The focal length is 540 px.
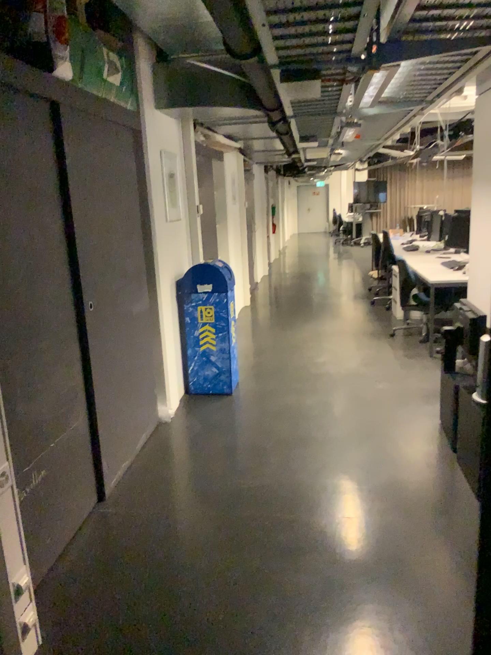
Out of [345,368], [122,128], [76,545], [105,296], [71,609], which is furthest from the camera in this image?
[345,368]

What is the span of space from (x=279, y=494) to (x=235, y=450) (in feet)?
1.95

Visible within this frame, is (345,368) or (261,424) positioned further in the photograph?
(345,368)

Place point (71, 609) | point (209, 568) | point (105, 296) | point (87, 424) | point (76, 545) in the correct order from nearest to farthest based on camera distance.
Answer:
point (71, 609), point (209, 568), point (76, 545), point (87, 424), point (105, 296)

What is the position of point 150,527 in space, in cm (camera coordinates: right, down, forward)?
(-46, 101, 266)

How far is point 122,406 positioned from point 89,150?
1461 mm

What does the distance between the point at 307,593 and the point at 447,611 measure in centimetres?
53

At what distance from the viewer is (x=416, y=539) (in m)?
2.46

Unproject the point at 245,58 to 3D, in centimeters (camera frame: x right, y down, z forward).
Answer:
(1, -123, 256)

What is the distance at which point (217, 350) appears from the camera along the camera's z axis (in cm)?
439

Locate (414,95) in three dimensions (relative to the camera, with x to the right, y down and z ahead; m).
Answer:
(1.08, -1.43, 3.45)

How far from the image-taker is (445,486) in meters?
2.88

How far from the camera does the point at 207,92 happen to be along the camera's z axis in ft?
12.7

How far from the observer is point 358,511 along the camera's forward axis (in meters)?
2.71

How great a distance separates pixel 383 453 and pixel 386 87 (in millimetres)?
2154

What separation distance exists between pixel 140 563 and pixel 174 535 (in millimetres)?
234

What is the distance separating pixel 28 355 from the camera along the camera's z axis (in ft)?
7.27

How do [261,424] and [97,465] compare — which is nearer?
[97,465]

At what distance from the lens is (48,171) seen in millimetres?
2416

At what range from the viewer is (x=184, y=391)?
449 centimetres

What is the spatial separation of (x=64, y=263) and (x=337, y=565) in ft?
5.98

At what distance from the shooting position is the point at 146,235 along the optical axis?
148 inches

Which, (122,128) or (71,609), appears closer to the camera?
(71,609)
